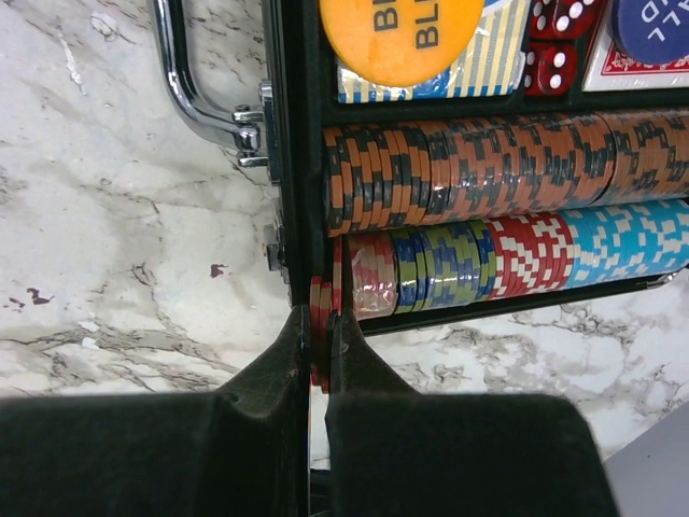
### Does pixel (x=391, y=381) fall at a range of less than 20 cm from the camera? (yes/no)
Yes.

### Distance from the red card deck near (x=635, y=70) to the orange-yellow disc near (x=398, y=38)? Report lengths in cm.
10.4 cm.

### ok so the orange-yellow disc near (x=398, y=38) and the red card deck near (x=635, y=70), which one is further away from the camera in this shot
The red card deck.

